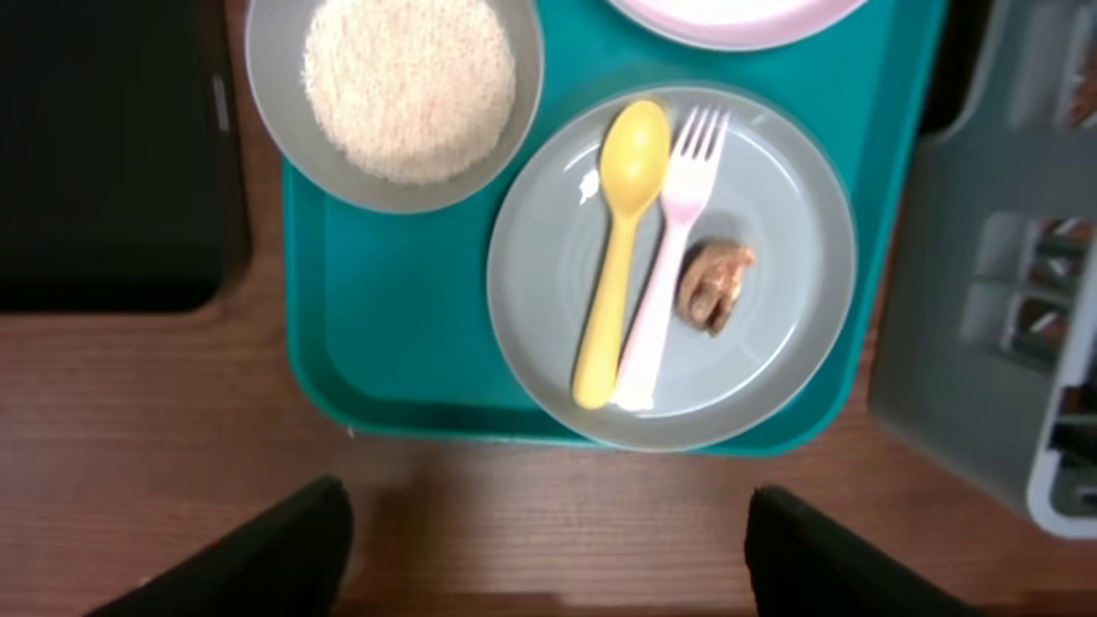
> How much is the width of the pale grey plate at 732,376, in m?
About 0.187 metres across.
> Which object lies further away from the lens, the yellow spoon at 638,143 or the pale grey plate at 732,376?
The pale grey plate.
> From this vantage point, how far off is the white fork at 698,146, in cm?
I'd estimate 27.4 centimetres.
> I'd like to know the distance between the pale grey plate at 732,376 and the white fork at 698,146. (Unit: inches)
I'd say 5.0 inches.
